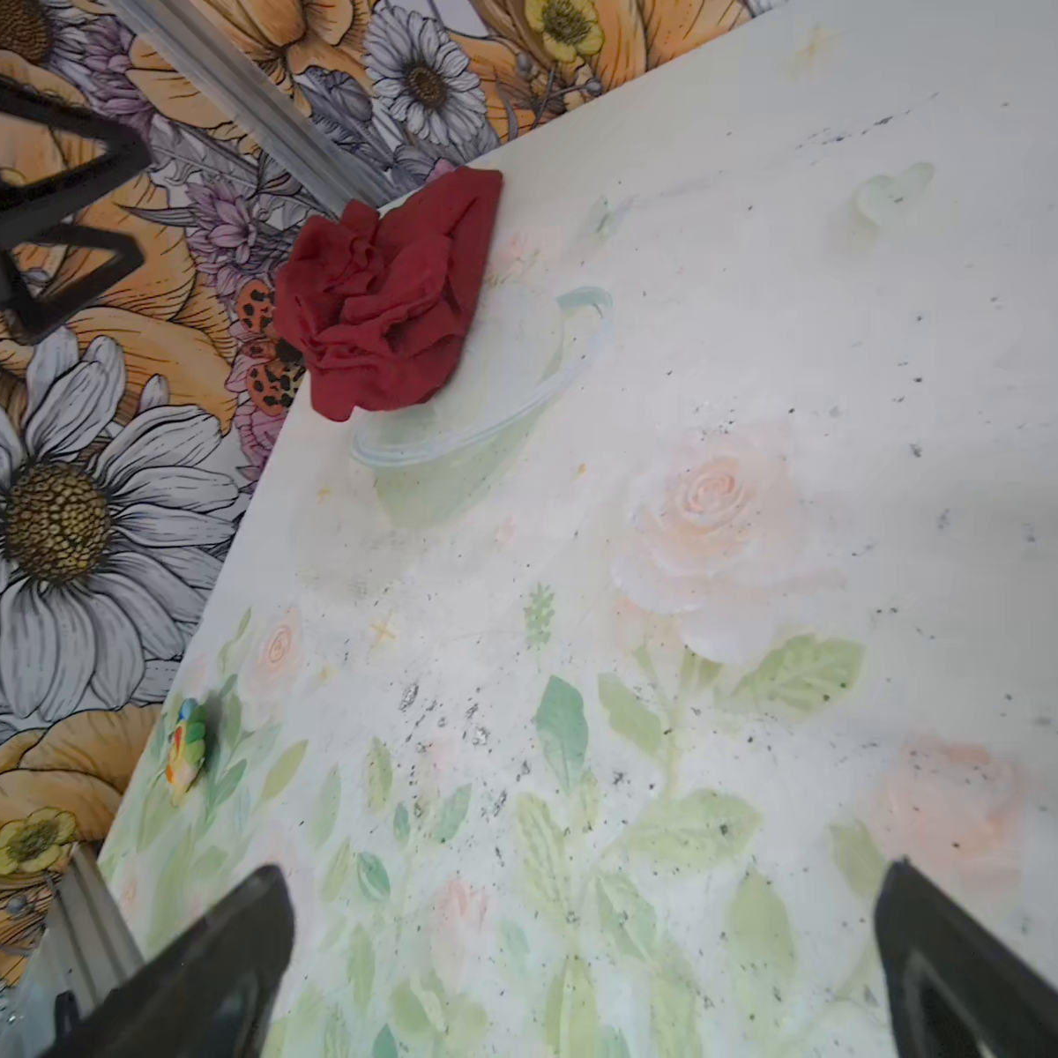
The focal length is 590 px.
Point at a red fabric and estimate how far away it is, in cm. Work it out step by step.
Position in the image: (383, 294)
Edge pixels: (279, 337), (484, 271)
Span in the image = √((484 - 279)² + (337 - 271)²) = 215 px
Actual span ≈ 17.7 cm
Distance = focal length × actual span / span in the image = 590 × 17.7 / 215 = 48.6 cm
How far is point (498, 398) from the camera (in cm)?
41.9
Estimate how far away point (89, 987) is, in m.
0.481
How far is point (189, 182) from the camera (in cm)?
60.8
